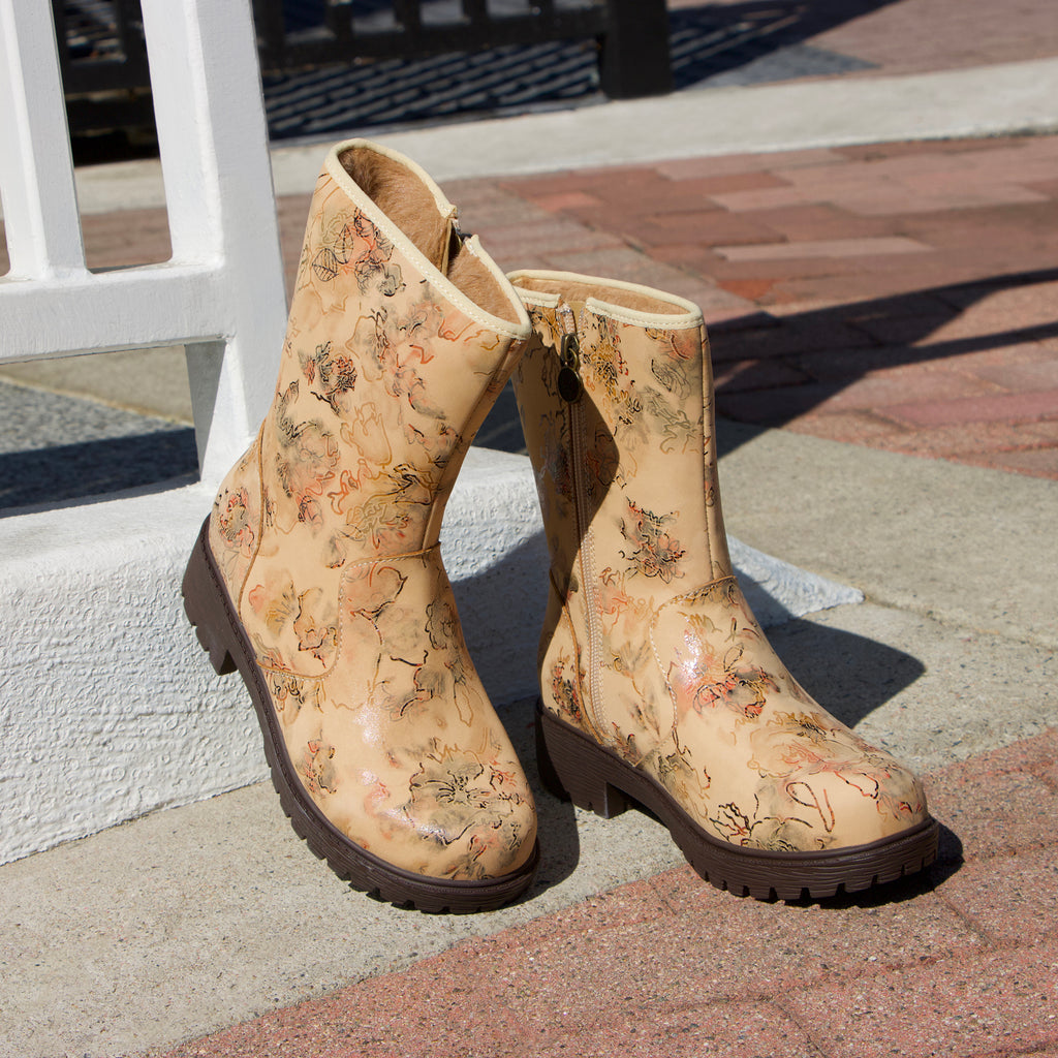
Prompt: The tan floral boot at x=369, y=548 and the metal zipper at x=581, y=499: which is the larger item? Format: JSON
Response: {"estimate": "tan floral boot"}

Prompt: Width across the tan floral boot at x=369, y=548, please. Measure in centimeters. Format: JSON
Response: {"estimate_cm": 9.6}

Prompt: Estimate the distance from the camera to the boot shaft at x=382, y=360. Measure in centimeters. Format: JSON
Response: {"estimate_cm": 75.2}

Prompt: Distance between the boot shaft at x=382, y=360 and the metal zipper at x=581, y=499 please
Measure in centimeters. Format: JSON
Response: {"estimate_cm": 12.1}

